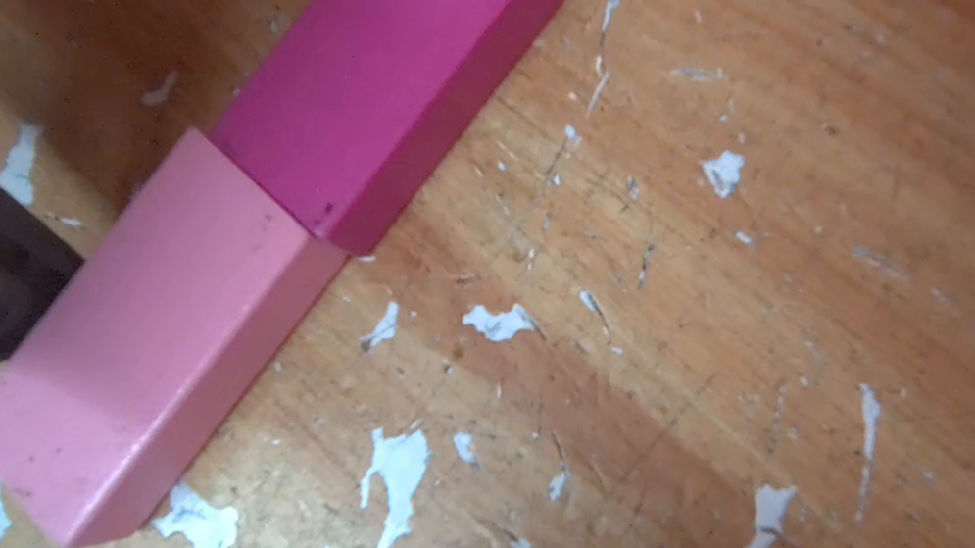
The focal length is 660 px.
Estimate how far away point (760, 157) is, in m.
0.113
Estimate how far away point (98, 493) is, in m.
0.106
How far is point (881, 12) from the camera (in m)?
0.113
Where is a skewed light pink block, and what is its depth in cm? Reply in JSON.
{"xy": [103, 408], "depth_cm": 10.8}
